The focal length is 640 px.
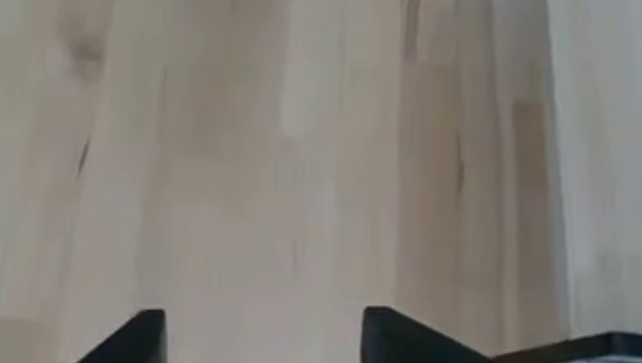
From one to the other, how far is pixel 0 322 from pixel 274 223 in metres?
0.208

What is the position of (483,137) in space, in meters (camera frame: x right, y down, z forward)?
(0.125, -0.034, 0.540)

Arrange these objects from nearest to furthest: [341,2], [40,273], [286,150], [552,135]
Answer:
1. [552,135]
2. [40,273]
3. [286,150]
4. [341,2]

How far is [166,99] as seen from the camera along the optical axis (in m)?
0.489

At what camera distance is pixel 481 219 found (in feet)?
1.686

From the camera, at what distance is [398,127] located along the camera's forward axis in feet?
1.725

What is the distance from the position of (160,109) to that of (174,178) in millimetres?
58

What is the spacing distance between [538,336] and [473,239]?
8.3cm

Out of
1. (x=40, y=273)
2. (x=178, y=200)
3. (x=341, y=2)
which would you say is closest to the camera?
(x=40, y=273)

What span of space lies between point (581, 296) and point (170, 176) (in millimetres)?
280

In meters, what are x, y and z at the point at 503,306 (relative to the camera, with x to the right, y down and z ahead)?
(0.131, 0.093, 0.494)

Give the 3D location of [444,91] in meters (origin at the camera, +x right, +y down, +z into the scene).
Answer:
(0.096, -0.072, 0.546)

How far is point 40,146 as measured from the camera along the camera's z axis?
453mm

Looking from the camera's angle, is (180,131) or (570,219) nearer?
(570,219)

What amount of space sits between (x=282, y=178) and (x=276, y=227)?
1.55 inches

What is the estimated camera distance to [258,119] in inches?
19.73

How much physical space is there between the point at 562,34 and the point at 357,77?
0.566 feet

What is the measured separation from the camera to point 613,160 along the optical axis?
377 millimetres

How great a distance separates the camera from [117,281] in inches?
17.03

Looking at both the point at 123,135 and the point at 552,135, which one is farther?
the point at 123,135

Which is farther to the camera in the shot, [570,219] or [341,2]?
[341,2]

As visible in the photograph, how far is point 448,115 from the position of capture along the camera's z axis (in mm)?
540

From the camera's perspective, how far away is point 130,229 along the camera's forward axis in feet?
1.469
